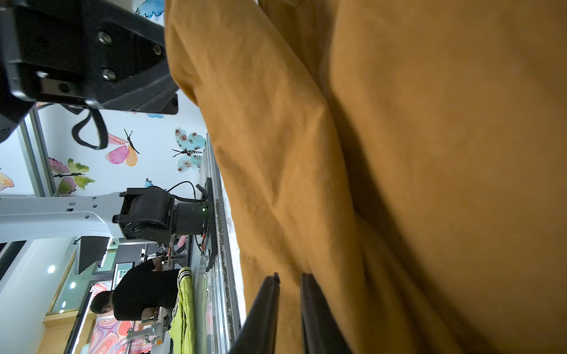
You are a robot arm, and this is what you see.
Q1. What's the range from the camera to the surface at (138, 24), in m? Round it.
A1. 0.12 m

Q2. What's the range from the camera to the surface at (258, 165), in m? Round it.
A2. 0.10 m

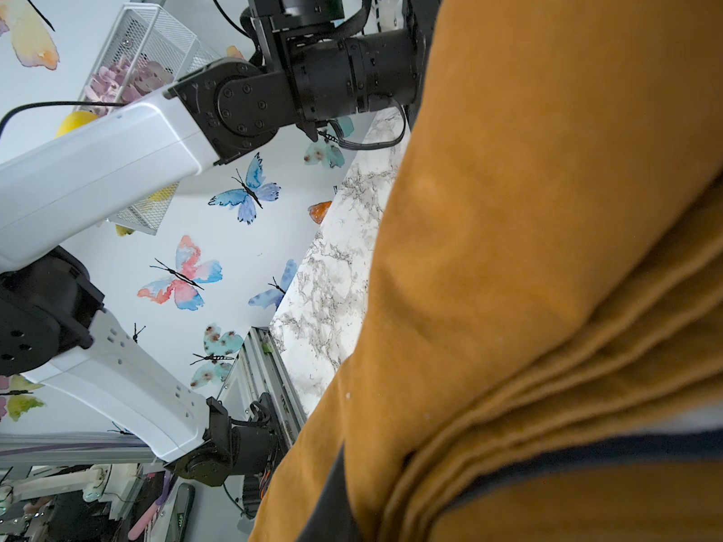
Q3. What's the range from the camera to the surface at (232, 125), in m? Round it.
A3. 0.23 m

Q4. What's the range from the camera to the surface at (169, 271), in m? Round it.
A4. 0.67 m

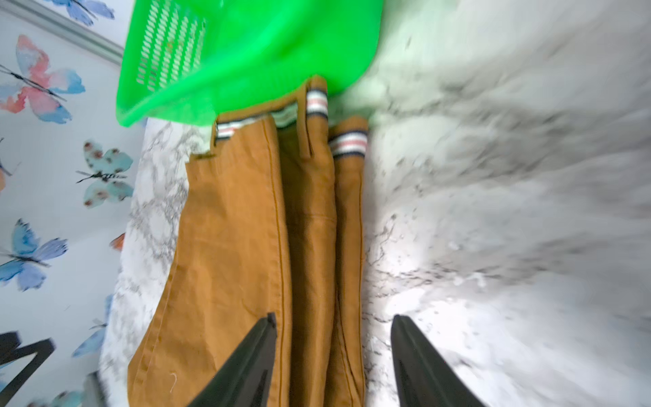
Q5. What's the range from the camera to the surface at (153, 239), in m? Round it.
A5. 0.40 m

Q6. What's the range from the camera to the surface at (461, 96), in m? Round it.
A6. 0.14 m

